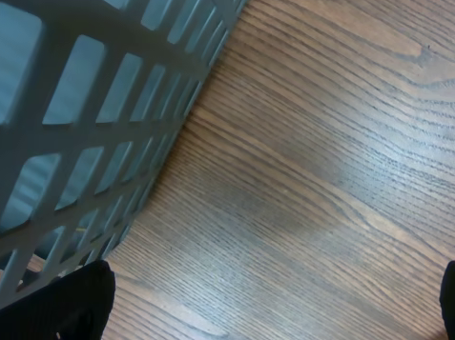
gripper move to the grey basket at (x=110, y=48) (L/R, U/D, F/B) (mm)	left 48, then up 64, then forward 28
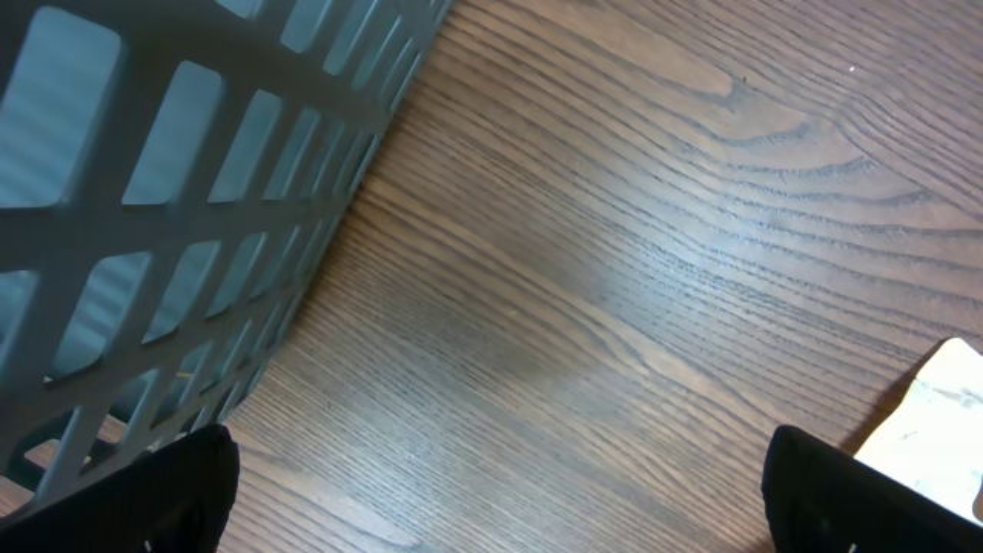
gripper move to the grey basket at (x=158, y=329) (L/R, U/D, F/B) (mm)	left 81, then up 8, then forward 32
